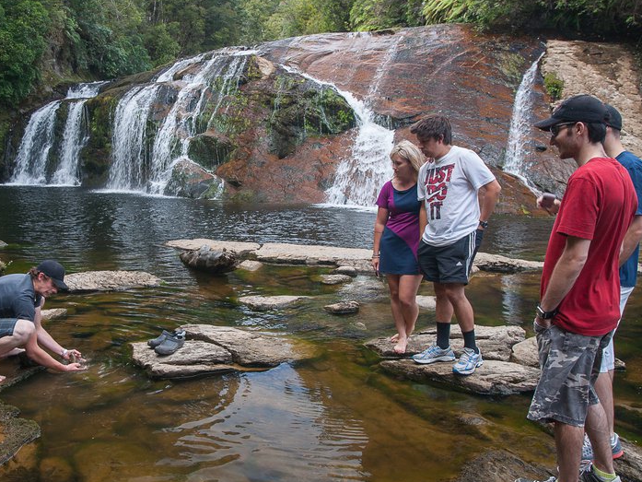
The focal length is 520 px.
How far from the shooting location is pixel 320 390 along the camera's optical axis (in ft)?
13.3

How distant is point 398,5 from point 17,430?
28160 mm

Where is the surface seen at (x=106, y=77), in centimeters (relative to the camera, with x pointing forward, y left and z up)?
(2956, 1301, 990)

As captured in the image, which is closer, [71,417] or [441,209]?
[71,417]

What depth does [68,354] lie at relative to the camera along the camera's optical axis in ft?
13.3

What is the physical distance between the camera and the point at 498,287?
7727mm

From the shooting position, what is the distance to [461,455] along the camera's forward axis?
325 centimetres

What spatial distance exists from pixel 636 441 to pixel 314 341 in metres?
2.44

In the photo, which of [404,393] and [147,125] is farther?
[147,125]

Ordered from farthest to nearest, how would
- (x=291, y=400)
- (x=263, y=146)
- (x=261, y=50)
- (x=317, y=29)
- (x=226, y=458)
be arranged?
1. (x=317, y=29)
2. (x=261, y=50)
3. (x=263, y=146)
4. (x=291, y=400)
5. (x=226, y=458)

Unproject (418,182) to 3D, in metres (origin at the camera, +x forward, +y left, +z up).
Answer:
(4.55, -0.74, 0.48)

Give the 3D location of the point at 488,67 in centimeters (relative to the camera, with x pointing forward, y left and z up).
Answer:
(1940, -540, 587)

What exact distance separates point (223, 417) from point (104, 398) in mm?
922

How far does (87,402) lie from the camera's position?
3.50 metres

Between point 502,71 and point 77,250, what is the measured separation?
15.7 metres

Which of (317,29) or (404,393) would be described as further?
(317,29)

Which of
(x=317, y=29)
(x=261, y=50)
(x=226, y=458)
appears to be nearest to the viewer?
(x=226, y=458)

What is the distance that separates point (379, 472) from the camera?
9.92ft

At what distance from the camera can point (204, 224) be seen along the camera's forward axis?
12.2 meters

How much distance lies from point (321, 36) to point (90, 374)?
75.7 ft

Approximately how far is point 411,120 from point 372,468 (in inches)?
614

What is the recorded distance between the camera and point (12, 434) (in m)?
2.94

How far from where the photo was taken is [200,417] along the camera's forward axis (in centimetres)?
346
